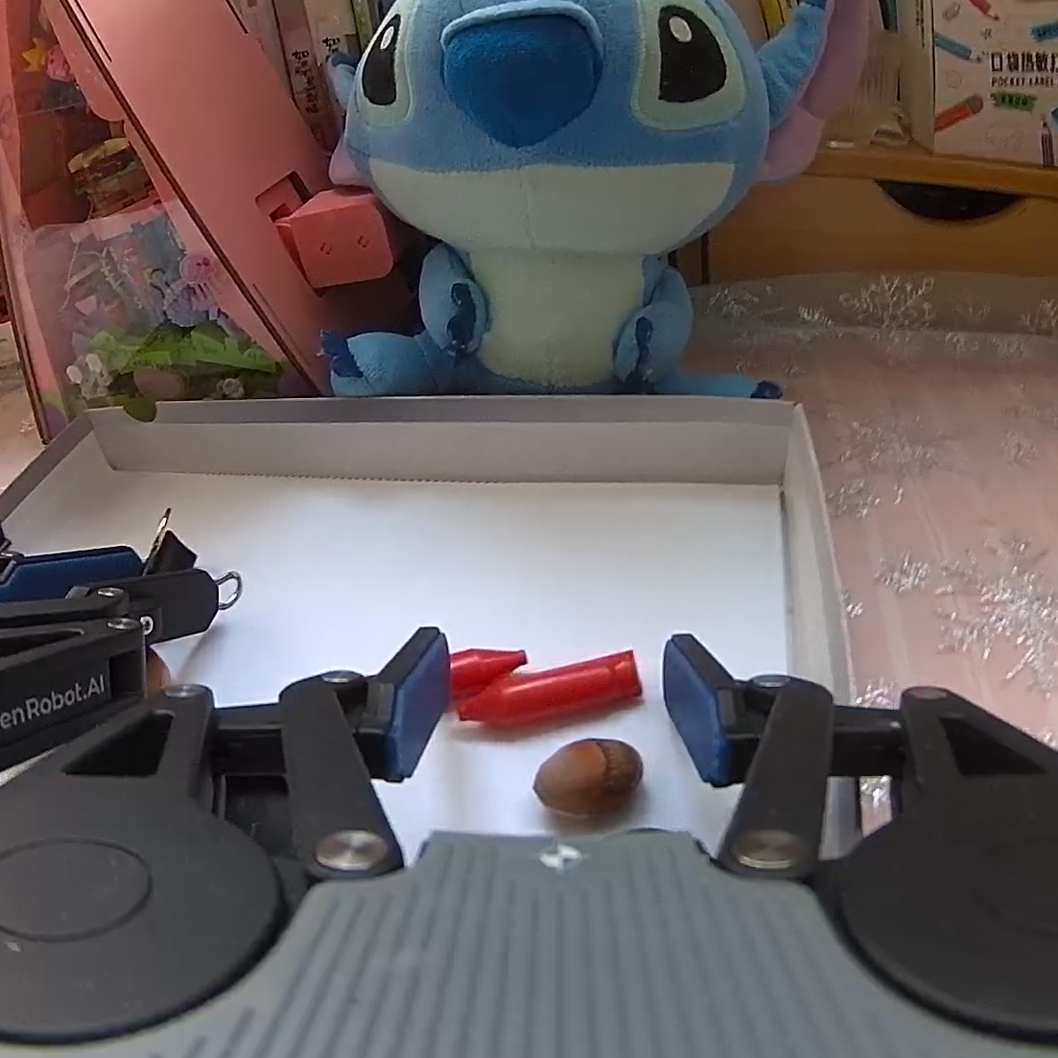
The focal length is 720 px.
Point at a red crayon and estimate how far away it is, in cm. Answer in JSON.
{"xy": [521, 699], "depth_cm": 16.7}
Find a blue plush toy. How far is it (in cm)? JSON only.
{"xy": [558, 102], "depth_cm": 18.4}
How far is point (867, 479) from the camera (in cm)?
23.1
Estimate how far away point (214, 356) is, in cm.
26.8
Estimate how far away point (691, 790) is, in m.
0.151
